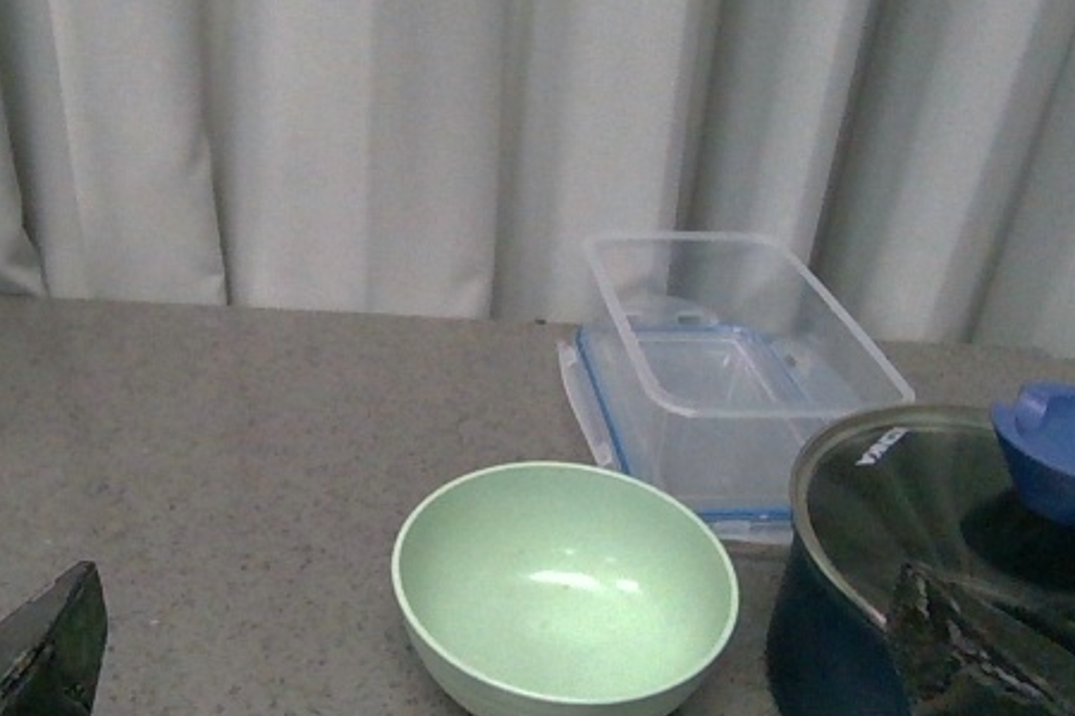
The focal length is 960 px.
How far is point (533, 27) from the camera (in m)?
0.594
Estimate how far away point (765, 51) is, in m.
0.599
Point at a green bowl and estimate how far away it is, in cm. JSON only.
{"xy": [567, 593], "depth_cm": 42.9}
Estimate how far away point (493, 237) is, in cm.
65.8
